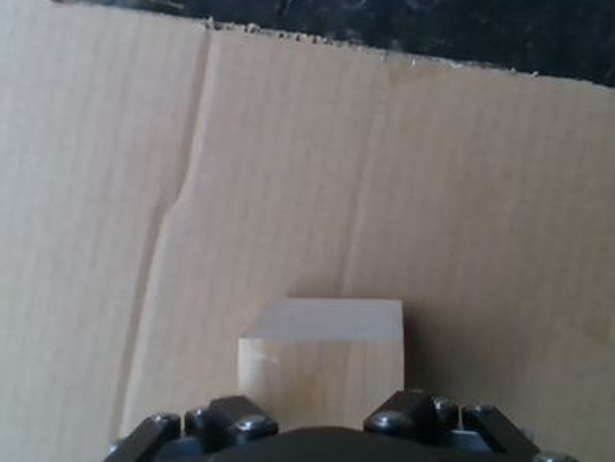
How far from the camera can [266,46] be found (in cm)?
31.3

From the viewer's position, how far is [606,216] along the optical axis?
30.1 cm

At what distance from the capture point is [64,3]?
12.61 inches

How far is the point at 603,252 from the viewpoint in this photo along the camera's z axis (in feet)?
0.991

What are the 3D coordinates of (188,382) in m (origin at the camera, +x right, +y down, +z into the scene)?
(-0.053, 0.068, 0.321)

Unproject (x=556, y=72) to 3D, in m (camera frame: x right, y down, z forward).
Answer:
(0.109, -0.069, 0.306)

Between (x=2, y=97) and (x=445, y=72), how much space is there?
198 millimetres

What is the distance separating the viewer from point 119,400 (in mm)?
324

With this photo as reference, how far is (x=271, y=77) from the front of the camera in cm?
31.3

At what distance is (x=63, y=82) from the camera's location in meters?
0.320

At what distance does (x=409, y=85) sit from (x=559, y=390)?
0.148 meters

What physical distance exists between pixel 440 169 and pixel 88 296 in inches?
6.57

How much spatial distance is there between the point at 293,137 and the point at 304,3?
0.198 feet

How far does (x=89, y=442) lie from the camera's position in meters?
0.326

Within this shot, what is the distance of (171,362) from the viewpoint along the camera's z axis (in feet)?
1.053

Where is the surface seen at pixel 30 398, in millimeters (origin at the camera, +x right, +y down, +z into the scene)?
(-124, 75, 327)

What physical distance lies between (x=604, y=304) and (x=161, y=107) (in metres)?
0.212

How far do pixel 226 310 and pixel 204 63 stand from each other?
0.363 feet
